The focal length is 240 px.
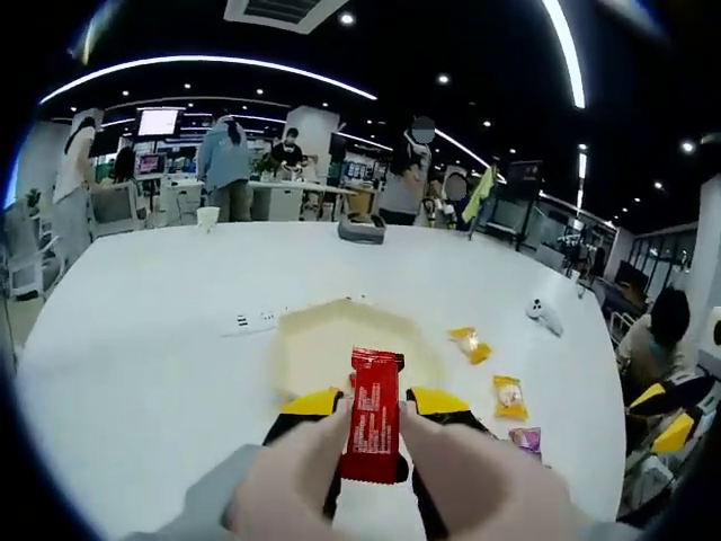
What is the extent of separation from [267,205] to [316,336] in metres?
2.527

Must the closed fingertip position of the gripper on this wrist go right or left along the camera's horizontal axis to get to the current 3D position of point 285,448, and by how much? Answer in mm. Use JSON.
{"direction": "left", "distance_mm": 21}

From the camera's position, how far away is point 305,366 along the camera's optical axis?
0.259 metres

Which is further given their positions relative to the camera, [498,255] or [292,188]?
[292,188]

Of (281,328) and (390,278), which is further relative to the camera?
(390,278)

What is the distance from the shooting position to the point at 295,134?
337.1 centimetres

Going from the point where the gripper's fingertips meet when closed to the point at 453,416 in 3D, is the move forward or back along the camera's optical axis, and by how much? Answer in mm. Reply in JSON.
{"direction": "back", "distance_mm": 52}

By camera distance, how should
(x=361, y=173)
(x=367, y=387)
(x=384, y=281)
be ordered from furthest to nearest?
1. (x=361, y=173)
2. (x=384, y=281)
3. (x=367, y=387)

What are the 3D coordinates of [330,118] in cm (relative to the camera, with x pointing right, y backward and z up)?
(-91.9, -467.0, 376.6)

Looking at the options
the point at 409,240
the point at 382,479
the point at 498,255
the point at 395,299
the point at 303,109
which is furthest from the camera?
the point at 303,109

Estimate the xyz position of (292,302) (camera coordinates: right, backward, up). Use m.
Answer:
(-0.130, -0.385, -0.041)

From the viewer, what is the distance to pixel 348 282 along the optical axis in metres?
0.504

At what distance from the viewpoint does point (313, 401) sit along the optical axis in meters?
0.090

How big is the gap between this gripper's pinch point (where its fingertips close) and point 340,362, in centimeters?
16.8

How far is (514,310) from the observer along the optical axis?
55.0 centimetres

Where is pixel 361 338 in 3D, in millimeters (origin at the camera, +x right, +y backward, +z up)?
(-12, -330, -85)

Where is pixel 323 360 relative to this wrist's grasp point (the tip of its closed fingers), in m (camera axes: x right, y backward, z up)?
(-0.053, -0.153, -0.050)

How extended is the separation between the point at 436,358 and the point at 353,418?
7.90 inches

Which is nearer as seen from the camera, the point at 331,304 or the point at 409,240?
the point at 331,304

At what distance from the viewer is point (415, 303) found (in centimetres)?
47.5

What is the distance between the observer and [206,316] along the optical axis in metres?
0.291

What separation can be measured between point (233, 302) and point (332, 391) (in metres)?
0.315

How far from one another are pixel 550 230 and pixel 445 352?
597.2 centimetres

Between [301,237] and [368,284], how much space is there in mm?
339

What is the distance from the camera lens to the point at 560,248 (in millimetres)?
4076

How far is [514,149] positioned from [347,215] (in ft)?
17.022

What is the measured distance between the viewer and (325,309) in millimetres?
341
